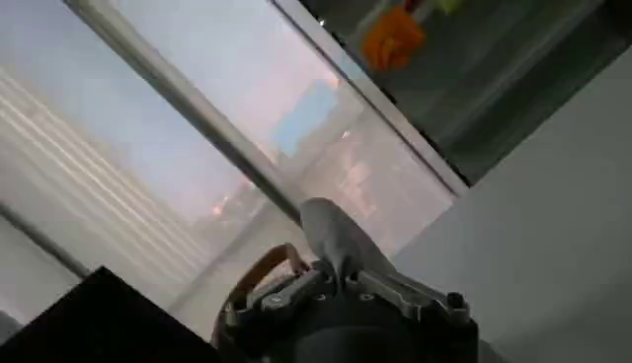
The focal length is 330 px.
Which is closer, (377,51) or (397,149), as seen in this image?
(377,51)

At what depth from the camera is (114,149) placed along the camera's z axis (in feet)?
5.91

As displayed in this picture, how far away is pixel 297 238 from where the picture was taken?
191.2 centimetres

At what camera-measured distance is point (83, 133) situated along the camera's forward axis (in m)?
1.78

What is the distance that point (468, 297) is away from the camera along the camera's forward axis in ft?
1.41

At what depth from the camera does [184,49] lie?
1648 millimetres

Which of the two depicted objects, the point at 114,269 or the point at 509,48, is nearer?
the point at 509,48

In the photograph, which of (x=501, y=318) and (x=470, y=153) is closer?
(x=501, y=318)

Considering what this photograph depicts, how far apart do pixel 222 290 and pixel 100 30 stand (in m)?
1.57

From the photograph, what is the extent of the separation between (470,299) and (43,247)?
2438 millimetres

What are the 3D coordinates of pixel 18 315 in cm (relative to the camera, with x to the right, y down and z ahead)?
(-193.0, 83.7, 209.7)

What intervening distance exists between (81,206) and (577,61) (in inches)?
103.31

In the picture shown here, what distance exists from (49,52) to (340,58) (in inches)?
63.85

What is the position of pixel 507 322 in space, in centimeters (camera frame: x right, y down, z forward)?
(21.3, 15.3, 36.3)

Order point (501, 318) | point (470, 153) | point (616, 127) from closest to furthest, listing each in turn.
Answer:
point (501, 318)
point (616, 127)
point (470, 153)

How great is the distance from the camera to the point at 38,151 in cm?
181.7

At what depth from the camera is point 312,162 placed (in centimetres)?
177.9

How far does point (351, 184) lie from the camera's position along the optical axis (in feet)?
5.90

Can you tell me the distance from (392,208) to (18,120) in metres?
2.12

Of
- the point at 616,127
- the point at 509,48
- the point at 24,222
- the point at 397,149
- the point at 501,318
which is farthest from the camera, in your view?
the point at 24,222

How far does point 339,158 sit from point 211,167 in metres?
0.71

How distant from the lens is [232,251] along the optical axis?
195.3 cm

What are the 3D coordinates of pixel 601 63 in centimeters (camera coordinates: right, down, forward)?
(120.2, -51.5, 136.6)
